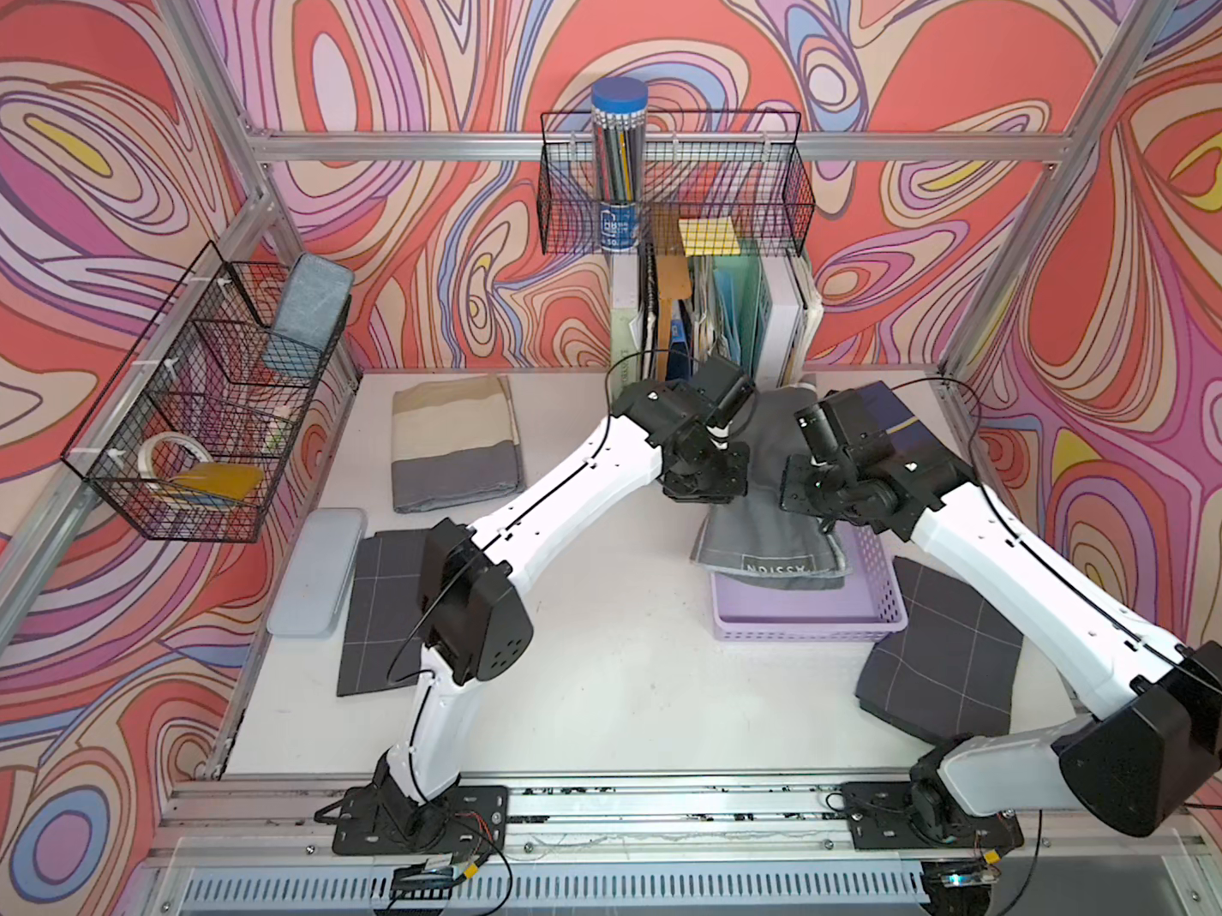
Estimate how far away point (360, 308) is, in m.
1.154
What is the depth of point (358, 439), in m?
1.136
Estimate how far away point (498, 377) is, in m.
1.190
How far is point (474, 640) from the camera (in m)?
0.504
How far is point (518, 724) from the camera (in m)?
0.939
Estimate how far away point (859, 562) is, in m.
0.962
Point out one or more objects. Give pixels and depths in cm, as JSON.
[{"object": "beige grey striped folded cloth", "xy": [455, 443], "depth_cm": 110.9}, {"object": "pale grey flat case", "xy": [326, 548], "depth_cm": 95.7}, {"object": "clear tape roll", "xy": [204, 452], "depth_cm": 74.7}, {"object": "yellow card in basket", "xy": [224, 480], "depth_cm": 68.3}, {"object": "grey blue sponge", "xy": [318, 290], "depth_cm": 82.5}]
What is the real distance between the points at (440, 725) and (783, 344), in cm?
72.4
